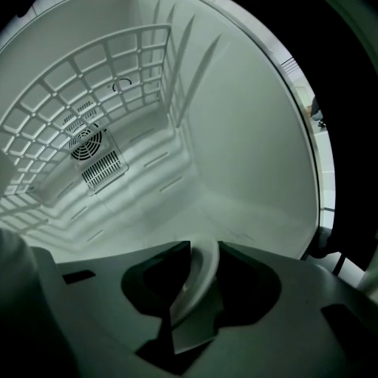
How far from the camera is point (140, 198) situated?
21.9cm

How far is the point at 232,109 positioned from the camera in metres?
0.076

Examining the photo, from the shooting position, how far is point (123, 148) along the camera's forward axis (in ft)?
0.656

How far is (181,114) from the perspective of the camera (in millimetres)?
152

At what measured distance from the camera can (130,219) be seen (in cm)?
21.8

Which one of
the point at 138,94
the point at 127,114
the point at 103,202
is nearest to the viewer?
the point at 138,94

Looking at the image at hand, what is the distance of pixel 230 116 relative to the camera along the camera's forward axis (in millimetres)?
82

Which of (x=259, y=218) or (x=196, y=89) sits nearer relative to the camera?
(x=196, y=89)

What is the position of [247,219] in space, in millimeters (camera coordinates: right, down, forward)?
(75, 41, 131)

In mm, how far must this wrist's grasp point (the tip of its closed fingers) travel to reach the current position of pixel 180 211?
133

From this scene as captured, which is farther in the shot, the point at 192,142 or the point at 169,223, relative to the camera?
the point at 169,223

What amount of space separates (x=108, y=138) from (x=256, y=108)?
0.804 feet

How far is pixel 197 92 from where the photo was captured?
9.6 centimetres

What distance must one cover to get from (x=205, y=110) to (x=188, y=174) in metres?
0.141

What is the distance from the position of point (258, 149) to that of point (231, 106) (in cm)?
4.2

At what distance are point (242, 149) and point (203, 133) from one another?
6.2 cm

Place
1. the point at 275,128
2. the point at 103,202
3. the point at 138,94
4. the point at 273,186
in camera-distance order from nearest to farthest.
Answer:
the point at 275,128 → the point at 273,186 → the point at 138,94 → the point at 103,202

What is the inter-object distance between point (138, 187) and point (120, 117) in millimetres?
139

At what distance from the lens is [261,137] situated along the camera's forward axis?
6.9 centimetres

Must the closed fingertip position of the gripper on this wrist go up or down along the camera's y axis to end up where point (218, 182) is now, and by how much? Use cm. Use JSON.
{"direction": "up", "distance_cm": 6.1}

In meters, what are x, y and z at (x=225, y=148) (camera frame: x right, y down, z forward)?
(0.040, -0.045, 0.115)

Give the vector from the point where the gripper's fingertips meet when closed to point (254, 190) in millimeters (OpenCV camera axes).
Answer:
(67, -48, 2)

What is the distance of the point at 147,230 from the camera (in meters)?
0.227

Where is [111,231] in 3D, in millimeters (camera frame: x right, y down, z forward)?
(-165, 90, 209)

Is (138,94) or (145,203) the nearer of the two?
(138,94)

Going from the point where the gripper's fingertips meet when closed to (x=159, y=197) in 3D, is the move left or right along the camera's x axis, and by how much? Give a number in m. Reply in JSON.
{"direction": "left", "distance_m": 0.065}

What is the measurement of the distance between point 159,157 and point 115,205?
0.131 meters
